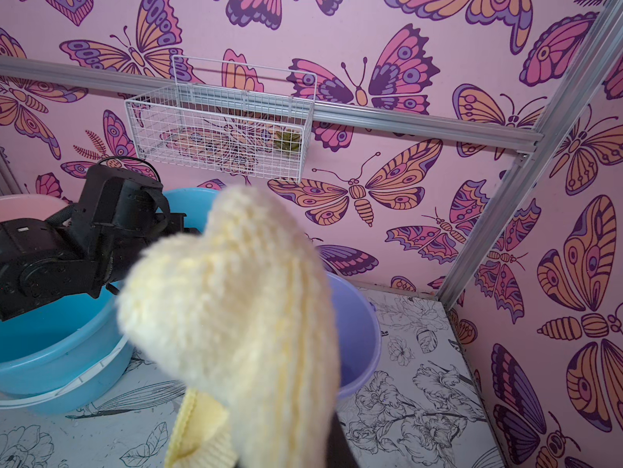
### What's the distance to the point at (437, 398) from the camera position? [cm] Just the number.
52.4

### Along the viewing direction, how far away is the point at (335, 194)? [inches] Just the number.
24.3

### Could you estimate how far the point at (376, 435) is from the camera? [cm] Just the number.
46.1

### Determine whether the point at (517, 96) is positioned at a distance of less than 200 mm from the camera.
No.

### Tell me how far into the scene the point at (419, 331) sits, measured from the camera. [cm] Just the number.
63.7

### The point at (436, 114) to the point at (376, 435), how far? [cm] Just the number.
54.8

